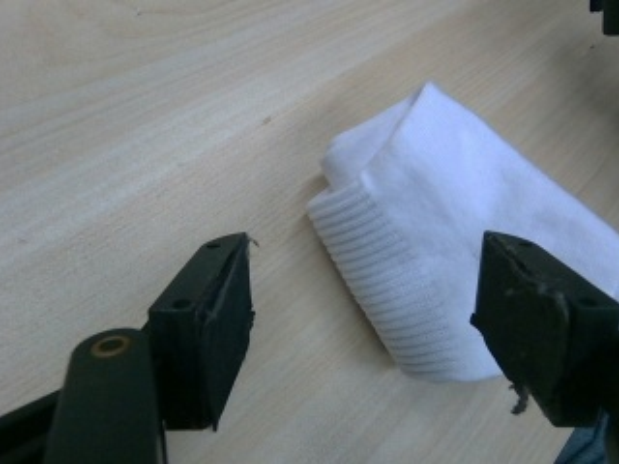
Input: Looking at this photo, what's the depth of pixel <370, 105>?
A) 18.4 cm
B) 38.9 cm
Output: A)
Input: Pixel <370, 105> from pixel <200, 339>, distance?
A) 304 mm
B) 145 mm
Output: B)
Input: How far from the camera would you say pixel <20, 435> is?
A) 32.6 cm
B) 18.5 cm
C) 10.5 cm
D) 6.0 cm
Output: D)
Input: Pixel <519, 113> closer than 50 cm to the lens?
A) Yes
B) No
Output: A)
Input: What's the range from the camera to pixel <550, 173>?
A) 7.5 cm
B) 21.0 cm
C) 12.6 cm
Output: B)
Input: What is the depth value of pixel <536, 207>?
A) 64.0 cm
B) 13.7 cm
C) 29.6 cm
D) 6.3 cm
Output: B)
